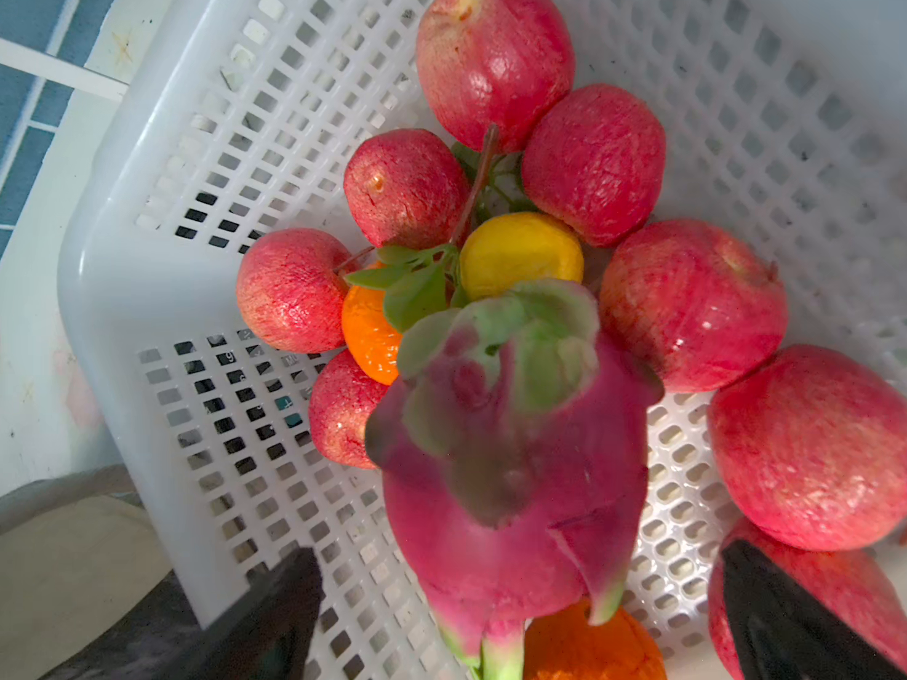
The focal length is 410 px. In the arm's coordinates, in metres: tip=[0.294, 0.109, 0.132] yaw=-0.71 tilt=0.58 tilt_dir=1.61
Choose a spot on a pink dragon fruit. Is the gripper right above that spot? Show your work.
Pink dragon fruit: pixel (509, 491)
Where the gripper would land: (522, 549)
Gap right in the image ~ -0.001 m
Gap up in the image ~ 0.015 m
Image right, in the arm's axes = (cos(yaw), sin(yaw)) = (cos(-0.71), sin(-0.71)) = (0.758, -0.652)
Image up, in the arm's axes = (-sin(yaw), cos(yaw)) = (0.652, 0.758)
Move = gap right * image right + gap up * image up = -0.001 * (0.758, -0.652) + 0.015 * (0.652, 0.758) = (0.009, 0.012) m
Goal = tip + move = (0.294, 0.109) + (0.009, 0.012) = (0.303, 0.121) m
Length of the move = sqrt(0.009**2 + 0.012**2) = 0.015 m
Lined up (within 0.02 m)? 0.015 < 0.02, so yes
